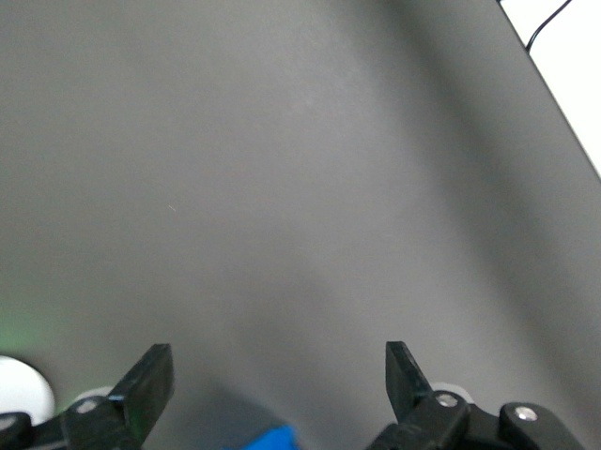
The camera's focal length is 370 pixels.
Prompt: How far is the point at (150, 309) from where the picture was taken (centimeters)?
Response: Roughly 60.6 centimeters

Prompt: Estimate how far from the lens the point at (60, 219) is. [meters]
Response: Roughly 0.595 meters

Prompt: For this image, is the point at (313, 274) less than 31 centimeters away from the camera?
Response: Nope

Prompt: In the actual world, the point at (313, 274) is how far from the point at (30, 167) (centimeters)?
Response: Roughly 49.0 centimeters

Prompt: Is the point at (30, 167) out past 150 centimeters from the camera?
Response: Nope

